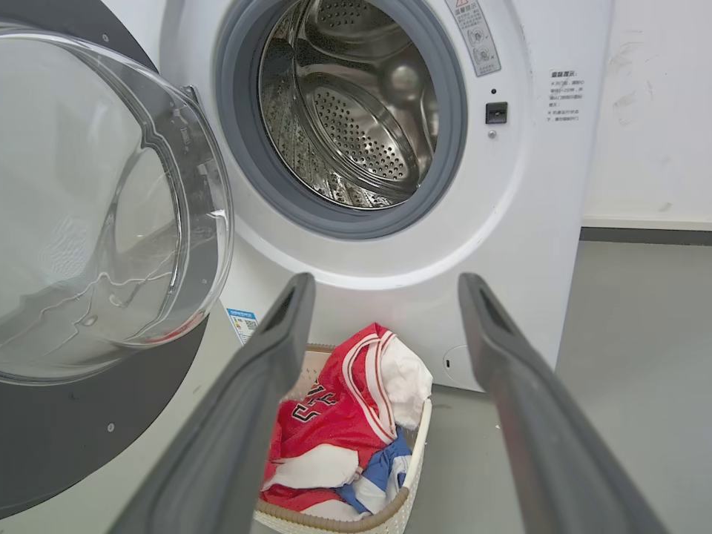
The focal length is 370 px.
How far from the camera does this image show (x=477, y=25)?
1.139ft

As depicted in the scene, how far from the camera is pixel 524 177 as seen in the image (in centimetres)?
39.1

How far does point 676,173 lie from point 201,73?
1028mm

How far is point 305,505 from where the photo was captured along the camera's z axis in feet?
1.523

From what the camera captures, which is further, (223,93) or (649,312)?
(649,312)

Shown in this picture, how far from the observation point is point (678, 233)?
0.881 metres

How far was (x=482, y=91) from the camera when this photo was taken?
1.246 ft

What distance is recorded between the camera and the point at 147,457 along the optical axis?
2.144 feet

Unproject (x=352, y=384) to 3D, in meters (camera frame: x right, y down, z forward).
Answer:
(-0.006, 0.183, 0.575)

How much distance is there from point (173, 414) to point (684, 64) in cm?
126.5

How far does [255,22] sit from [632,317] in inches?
33.82

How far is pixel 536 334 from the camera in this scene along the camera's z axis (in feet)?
1.659

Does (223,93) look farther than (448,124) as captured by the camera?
Yes

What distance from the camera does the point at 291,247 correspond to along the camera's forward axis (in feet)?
1.998

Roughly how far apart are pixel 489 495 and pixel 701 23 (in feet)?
3.192

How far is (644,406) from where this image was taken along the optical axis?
568 millimetres

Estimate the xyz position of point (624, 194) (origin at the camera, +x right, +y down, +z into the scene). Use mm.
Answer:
(687, -186, 887)

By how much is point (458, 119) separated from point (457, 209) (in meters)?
0.111

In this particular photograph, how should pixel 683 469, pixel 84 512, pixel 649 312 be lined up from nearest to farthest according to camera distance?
pixel 683 469, pixel 84 512, pixel 649 312

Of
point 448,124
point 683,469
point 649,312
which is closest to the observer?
point 448,124

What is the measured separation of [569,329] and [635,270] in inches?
11.50

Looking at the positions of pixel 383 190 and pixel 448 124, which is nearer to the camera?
pixel 448 124

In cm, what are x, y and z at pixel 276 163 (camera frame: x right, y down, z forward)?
(-13.0, -16.9, 60.3)
